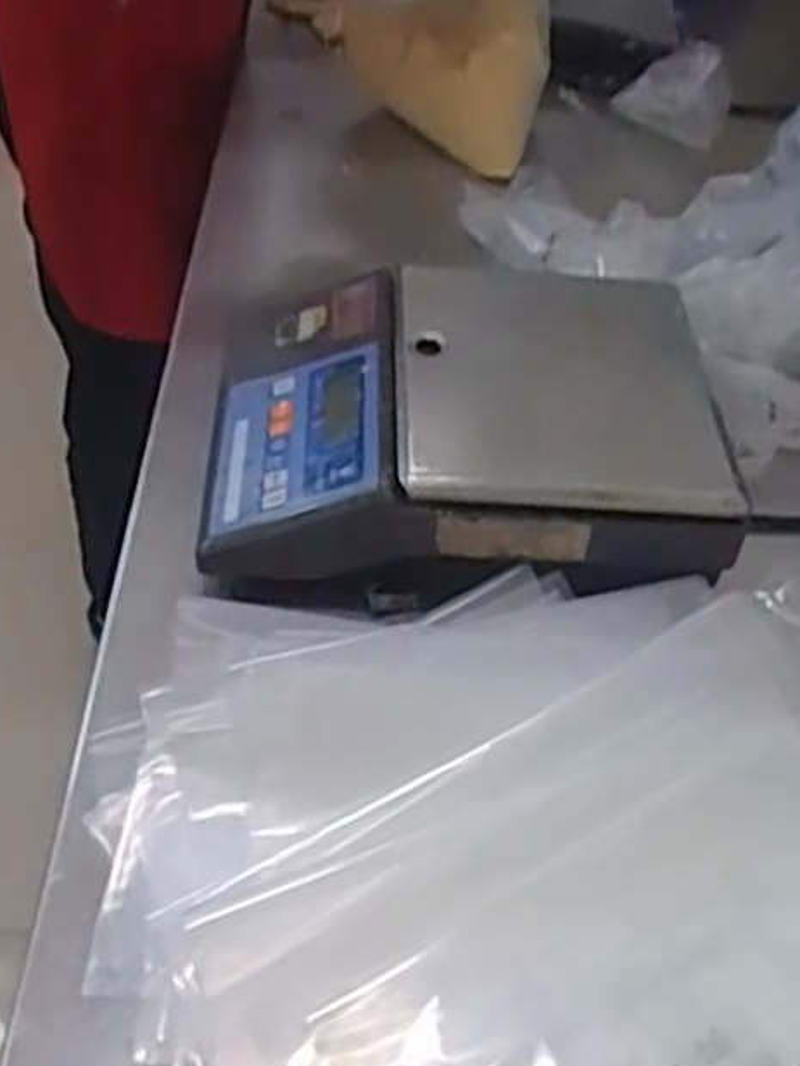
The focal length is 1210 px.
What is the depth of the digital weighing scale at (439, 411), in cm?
79.7
